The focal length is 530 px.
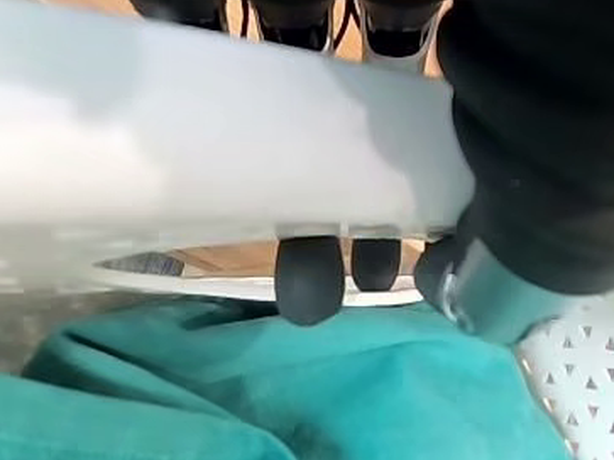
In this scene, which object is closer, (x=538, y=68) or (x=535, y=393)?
(x=538, y=68)

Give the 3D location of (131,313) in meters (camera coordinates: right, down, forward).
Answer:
(-0.051, 0.024, 0.163)

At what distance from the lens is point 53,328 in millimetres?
158

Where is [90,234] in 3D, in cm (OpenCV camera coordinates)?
(-3.1, 0.0, 8.0)

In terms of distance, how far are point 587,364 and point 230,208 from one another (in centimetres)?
18.8

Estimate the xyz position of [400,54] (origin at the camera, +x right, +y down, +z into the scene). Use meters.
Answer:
(0.021, -0.040, 0.118)

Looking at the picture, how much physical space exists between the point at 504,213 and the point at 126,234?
5.6 cm

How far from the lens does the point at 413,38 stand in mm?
113

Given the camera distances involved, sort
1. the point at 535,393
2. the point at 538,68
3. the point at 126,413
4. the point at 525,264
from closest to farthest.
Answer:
the point at 538,68, the point at 525,264, the point at 126,413, the point at 535,393

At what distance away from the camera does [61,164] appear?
0.066m

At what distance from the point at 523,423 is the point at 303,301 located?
0.134 meters

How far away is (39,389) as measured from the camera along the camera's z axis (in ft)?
0.473

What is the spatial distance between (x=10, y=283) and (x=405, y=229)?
0.085 m

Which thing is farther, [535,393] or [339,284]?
[535,393]

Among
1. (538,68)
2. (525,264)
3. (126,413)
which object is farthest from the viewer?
(126,413)

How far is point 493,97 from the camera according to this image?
0.197ft

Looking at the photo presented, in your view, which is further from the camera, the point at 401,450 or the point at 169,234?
the point at 401,450

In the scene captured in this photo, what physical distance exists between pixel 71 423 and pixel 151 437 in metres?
0.020

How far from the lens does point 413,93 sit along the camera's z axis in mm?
81

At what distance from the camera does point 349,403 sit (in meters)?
0.174

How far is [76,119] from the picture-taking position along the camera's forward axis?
0.065 meters

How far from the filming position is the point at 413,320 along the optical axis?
19.2cm
